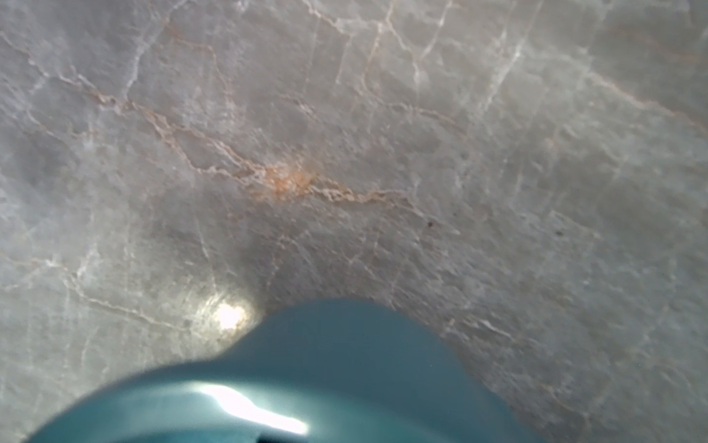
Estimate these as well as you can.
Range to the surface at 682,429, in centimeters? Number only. 9.3
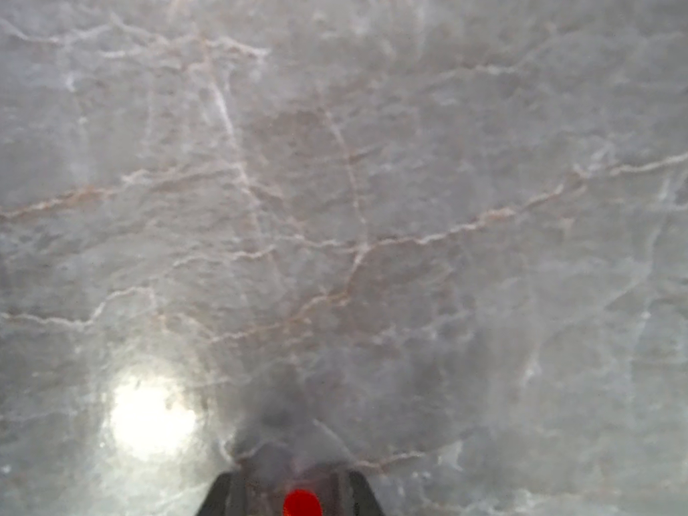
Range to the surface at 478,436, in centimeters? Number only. 9.7
